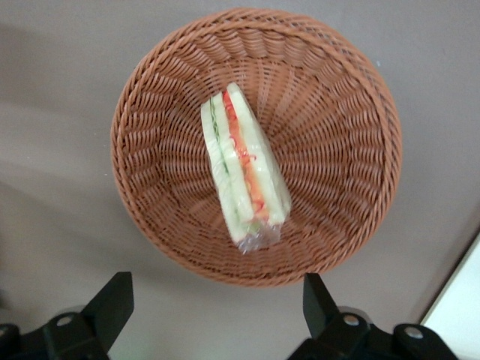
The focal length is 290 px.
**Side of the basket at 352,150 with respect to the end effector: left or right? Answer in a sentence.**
To reach the basket at 352,150, the hand has to go right.

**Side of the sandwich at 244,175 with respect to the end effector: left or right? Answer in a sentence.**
To reach the sandwich at 244,175, the hand has to go right.

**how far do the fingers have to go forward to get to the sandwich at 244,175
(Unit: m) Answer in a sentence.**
Only counting the approach direction, the sandwich at 244,175 is forward of the fingertip plane by 0.091 m.

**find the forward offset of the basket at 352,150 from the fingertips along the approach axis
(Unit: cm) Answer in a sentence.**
Looking down the gripper's axis, the fingertips are behind the basket at 352,150 by 16.3 cm.

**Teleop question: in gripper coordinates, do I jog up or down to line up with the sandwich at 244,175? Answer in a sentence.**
To aim directly at the sandwich at 244,175, the end effector must shift, in its own frame, up.

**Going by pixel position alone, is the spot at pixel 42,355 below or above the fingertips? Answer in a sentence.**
In the photo, the spot at pixel 42,355 is below the fingertips.

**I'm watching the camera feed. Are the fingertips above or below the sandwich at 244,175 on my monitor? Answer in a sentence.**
In the camera image, the fingertips are below the sandwich at 244,175.

